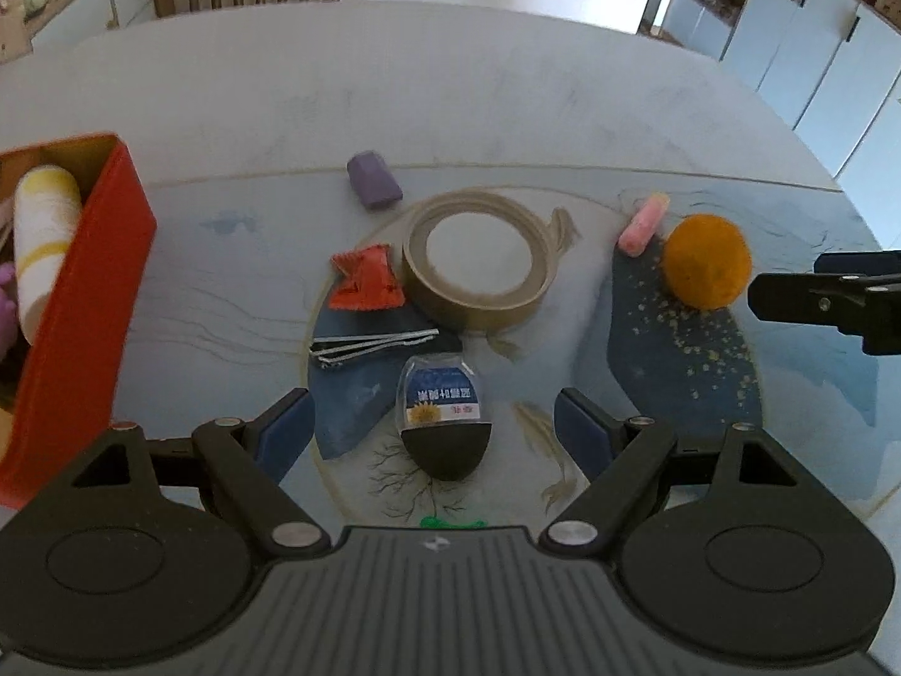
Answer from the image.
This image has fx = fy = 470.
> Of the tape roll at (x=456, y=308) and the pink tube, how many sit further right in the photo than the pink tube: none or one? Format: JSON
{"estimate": "none"}
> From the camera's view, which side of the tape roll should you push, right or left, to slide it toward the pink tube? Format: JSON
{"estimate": "left"}
